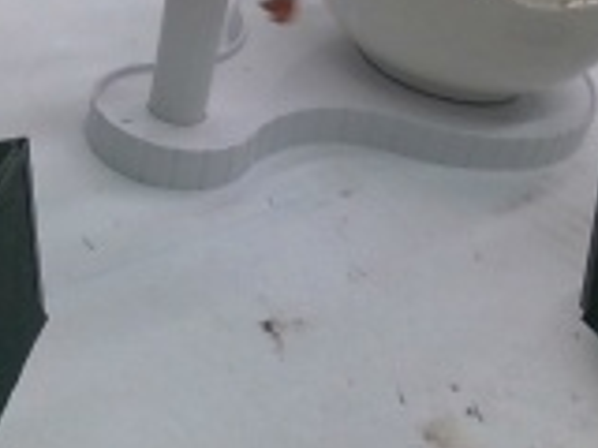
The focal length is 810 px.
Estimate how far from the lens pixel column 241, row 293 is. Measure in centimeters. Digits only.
22.8

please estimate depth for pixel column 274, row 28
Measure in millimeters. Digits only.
346

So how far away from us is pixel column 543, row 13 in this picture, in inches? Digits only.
10.9

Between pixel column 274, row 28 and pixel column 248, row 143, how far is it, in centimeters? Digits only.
9.5

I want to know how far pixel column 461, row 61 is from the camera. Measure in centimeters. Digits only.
29.7

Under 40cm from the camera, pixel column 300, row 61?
Yes

